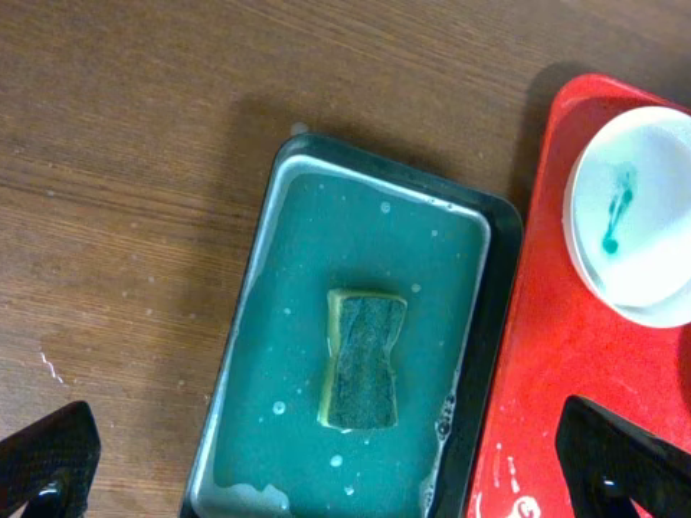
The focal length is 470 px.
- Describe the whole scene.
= A dark rectangular tray of bluish-green soapy liquid sits on a brown wood-grain surface, with a green and yellowish sponge in it. To the right is a red tray holding a round white dish with a streak of green liquid inside. Two dark gripper fingers show at the lower left and right edges.
- In this image, is the spot @ (654, 210) over 0.9 m away from the camera?
= no
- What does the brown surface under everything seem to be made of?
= It seems to be made of wood, or something with a wood-grain finish.
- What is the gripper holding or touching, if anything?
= The gripper is open and doesn't appear to be holding anything.
- Tell me which of the spot at (45, 302) and the tray @ (531, 402) sits nearer to the lens.
= spot at (45, 302)
